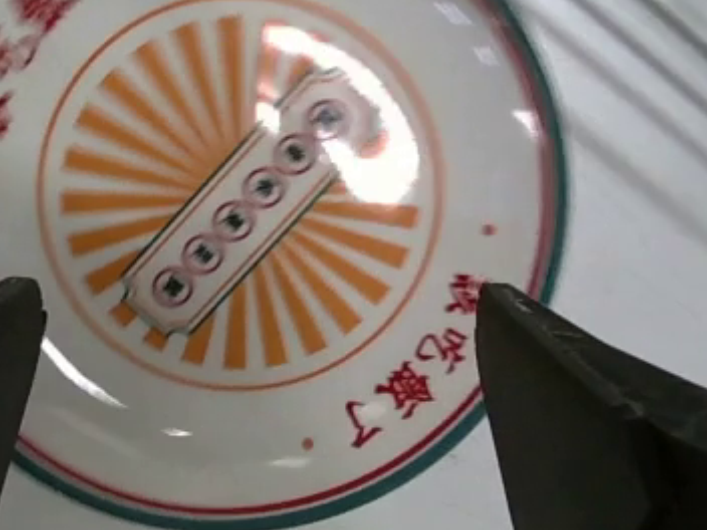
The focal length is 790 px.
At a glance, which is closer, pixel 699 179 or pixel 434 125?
pixel 434 125

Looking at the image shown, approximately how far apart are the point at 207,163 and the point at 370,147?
0.052 m

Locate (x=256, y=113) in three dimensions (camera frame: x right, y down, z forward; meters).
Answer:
(-0.030, -0.047, 0.242)

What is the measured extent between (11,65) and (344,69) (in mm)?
102

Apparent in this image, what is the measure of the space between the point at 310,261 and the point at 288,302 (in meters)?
0.015

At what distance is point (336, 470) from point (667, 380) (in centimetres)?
18.6

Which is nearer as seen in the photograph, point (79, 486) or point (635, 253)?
point (79, 486)

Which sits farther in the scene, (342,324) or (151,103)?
(342,324)

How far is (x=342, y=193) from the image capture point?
25.3 centimetres

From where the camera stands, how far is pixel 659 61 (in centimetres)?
26.2

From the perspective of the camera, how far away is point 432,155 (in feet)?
0.837

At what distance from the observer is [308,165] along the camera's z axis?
0.250 meters

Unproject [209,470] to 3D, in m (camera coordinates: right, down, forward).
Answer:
(-0.048, 0.069, 0.265)

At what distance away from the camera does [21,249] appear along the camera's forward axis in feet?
0.783

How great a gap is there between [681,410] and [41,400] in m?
0.212

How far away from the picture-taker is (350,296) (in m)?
0.261

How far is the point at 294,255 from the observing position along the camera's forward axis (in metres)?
0.254

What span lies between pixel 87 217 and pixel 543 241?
14.6 cm

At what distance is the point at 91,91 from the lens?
0.232 meters

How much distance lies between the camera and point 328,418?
26.9cm

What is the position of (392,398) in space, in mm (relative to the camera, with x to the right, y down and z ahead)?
(13, 44, 270)
